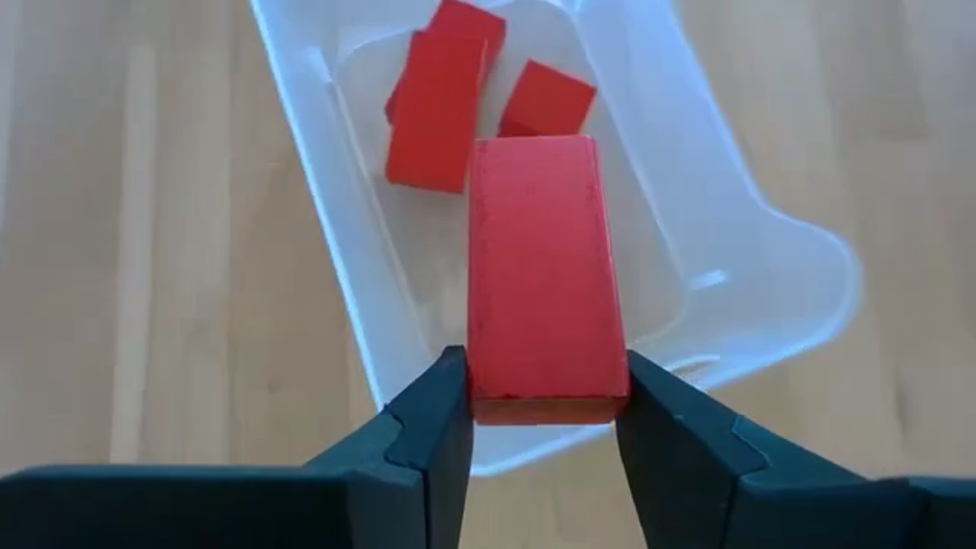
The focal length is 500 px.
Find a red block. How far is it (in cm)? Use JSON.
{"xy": [546, 356], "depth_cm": 9.1}
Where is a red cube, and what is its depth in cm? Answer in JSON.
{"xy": [432, 139], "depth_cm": 19.3}
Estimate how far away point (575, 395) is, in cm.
8.8
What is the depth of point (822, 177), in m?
0.236
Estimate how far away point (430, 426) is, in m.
0.068
